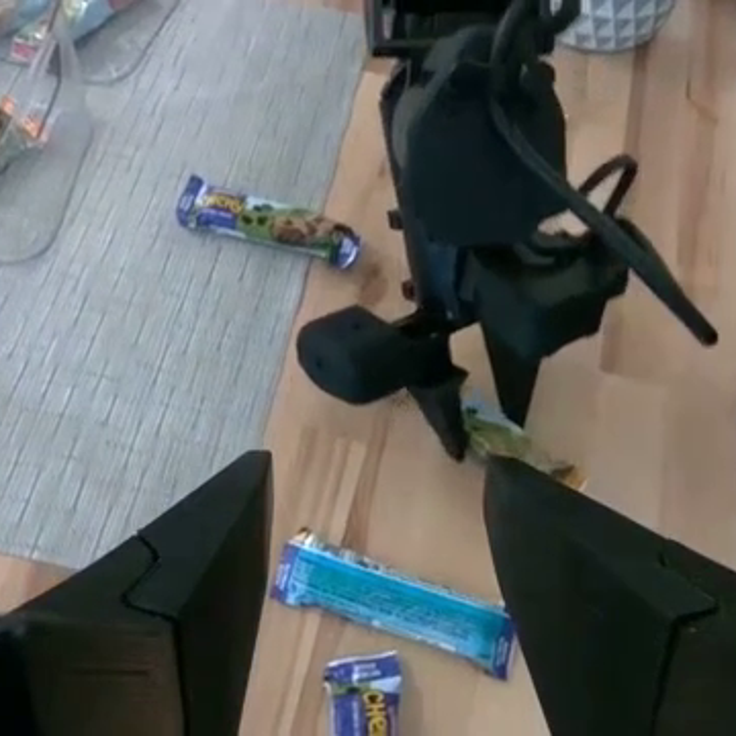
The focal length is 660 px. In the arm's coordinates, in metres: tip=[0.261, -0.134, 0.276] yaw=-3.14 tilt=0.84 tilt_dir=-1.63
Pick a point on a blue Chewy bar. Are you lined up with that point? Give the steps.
Blue Chewy bar: at (362, 677)
Where the gripper would land, going straight down: (316, 656)
Offset right in the picture ≈ 0.024 m
Offset up in the picture ≈ -0.011 m
Picture right, in the arm's axes = (cos(yaw), sin(yaw)) = (cos(-3.14), sin(-3.14)) = (-1.000, -0.002)
Picture up, in the arm's axes = (-sin(yaw), cos(yaw)) = (0.002, -1.000)
Move = offset right × picture right + offset up × picture up = 0.024 × (-1.000, -0.002) + (-0.011) × (0.002, -1.000) = (-0.024, 0.011) m
New position = tip + move = (0.261, -0.134) + (-0.024, 0.011) = (0.237, -0.123) m
Distance to move = √((-0.024)² + 0.011²) = 0.026 m
Lined up (within 0.02 m)? 0.026 ≥ 0.02, so no
